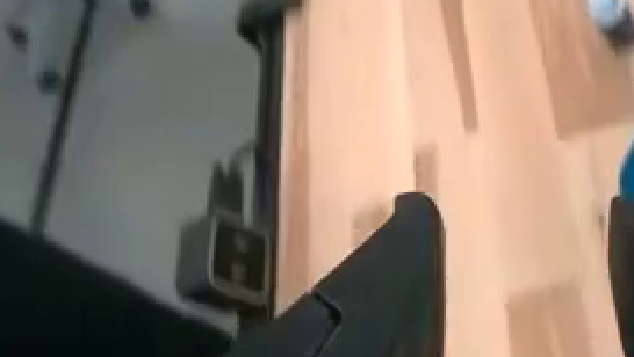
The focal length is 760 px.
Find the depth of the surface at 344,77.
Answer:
19.8 inches
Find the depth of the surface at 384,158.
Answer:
17.9 inches
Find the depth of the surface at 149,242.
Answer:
77.7 inches
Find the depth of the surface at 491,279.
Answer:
14.9 inches
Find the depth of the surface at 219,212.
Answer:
17.6 inches
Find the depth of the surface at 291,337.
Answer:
2.7 inches
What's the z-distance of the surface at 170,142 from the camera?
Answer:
82.5 inches
